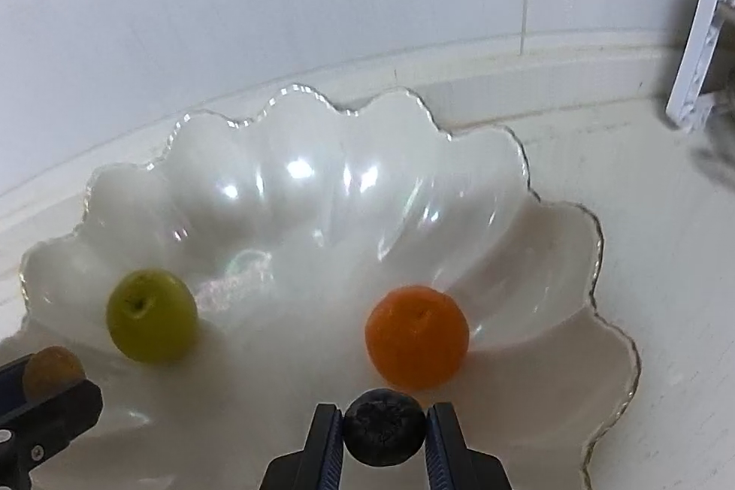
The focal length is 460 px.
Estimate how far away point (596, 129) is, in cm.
31.4
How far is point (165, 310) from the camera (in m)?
0.20
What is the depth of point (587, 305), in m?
0.17
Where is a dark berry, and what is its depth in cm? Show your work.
Position in the image: (382, 426)
Edges: (379, 388), (388, 466)
Apparent size = √((388 − 379)² + (466 − 388)²) = 79 px
Physical size ≈ 2.1 cm
Depth = focal length × physical size ÷ apparent size = 460 × 2.1 ÷ 79 = 12.2 cm
